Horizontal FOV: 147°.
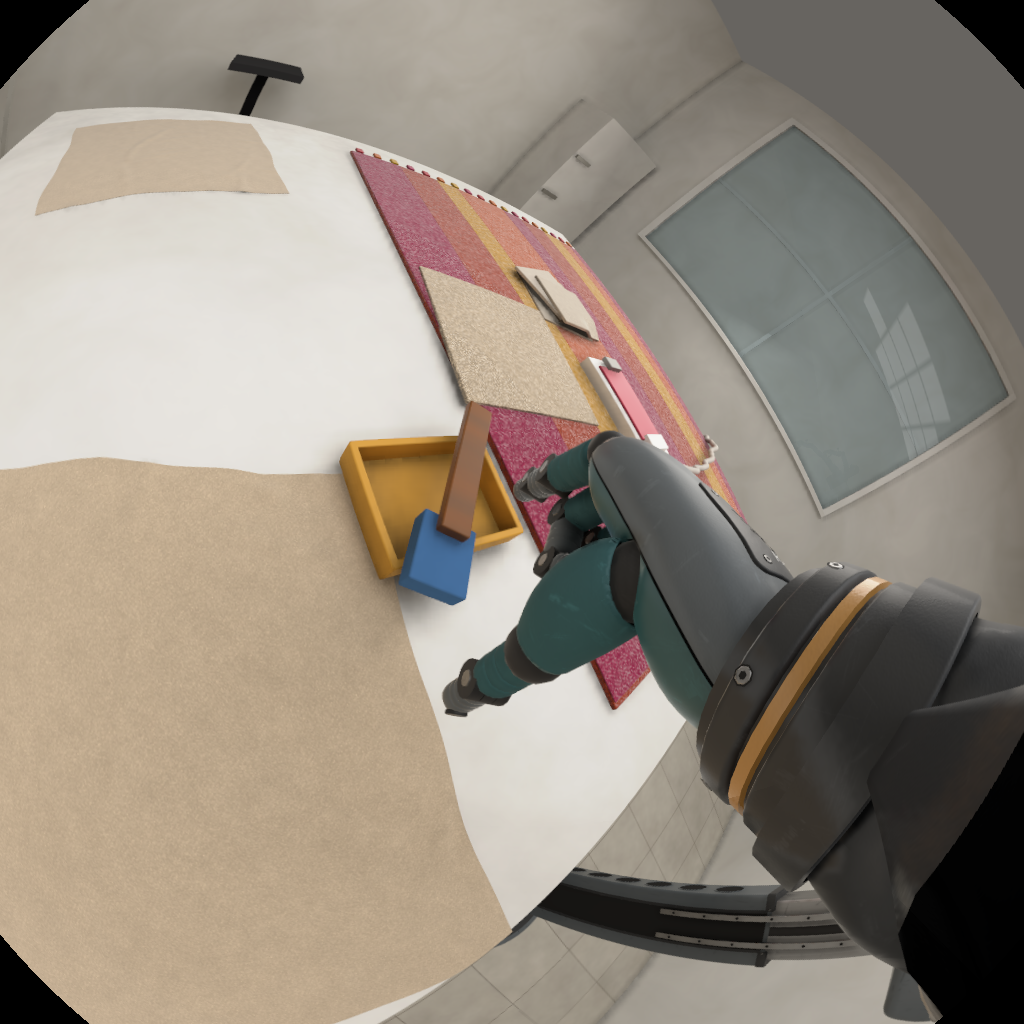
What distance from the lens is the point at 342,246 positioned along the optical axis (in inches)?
19.30

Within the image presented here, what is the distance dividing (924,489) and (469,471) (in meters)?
2.71

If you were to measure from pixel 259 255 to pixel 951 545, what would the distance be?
10.422ft

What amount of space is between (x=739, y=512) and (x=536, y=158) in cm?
271.4

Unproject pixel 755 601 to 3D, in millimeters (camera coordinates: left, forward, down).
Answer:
(-49, 69, 18)

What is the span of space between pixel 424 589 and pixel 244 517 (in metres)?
0.16

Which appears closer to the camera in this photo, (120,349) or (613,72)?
(120,349)

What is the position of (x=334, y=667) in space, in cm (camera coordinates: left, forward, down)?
(13.6, 27.1, 11.9)

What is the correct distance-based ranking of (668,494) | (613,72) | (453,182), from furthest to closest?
(613,72) > (453,182) > (668,494)

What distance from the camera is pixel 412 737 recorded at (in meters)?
0.28

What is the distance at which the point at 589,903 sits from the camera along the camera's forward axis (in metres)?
0.51

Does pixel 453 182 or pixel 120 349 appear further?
pixel 453 182

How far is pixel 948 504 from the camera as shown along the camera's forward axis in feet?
4.41

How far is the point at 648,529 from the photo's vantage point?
3.71 inches

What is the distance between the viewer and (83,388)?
19.2 cm

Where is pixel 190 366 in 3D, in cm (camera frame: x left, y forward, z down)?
(30.6, 27.6, -13.8)

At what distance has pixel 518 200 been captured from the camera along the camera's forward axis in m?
2.23

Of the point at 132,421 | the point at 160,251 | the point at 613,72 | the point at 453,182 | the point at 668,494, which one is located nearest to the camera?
the point at 668,494

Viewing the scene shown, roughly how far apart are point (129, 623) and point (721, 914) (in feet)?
2.74

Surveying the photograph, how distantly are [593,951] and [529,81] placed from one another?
4.45m

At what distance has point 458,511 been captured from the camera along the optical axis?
33.0 cm

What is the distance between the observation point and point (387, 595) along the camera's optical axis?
32.8 cm

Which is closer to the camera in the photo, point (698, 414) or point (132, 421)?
point (132, 421)
